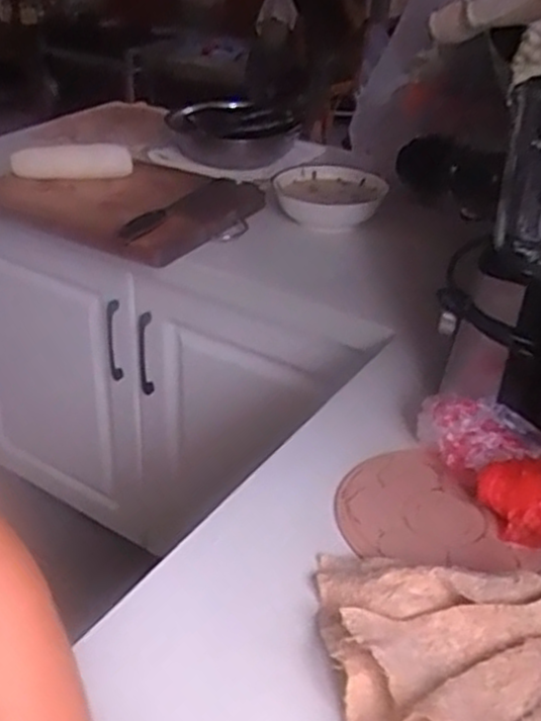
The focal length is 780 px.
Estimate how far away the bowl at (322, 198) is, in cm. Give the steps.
Edge pixels: (273, 189), (388, 189)
Real size: about 18.3 cm
Size in pixels = 388 - 273 = 115 px
Distance = focal length * real size / size in pixels = 780 * 18.3 / 115 = 124.1 cm
